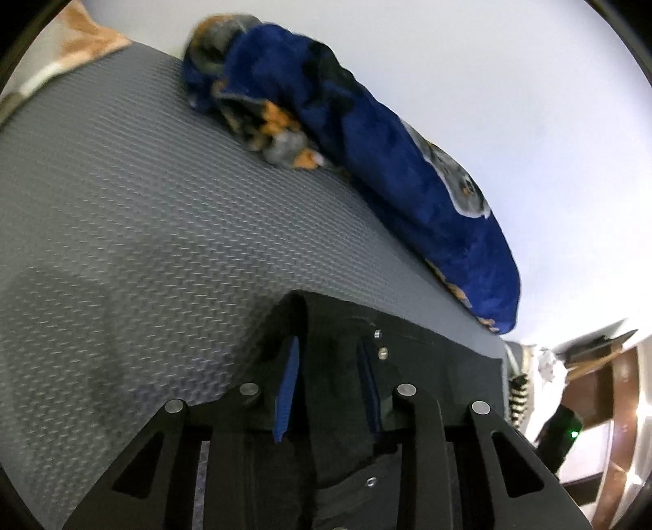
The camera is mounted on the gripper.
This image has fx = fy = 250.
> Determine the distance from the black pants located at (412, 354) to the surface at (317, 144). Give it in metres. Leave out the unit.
0.202
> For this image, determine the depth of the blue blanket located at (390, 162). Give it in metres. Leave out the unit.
0.180
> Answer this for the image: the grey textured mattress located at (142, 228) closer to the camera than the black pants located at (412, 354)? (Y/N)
Y
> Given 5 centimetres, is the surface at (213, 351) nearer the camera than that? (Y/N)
N
